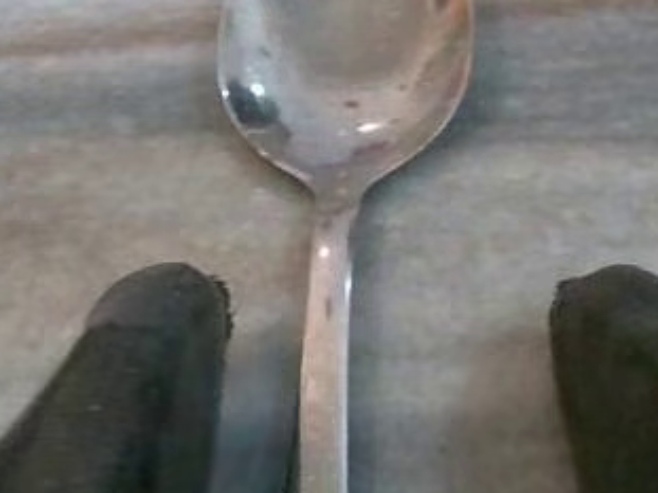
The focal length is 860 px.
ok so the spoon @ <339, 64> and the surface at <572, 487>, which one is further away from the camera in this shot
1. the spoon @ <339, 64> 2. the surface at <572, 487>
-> 1
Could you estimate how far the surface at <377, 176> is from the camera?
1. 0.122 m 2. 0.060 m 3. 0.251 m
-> 1
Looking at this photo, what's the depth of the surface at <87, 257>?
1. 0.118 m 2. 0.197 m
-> 1
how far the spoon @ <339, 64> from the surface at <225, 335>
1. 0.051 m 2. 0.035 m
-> 1
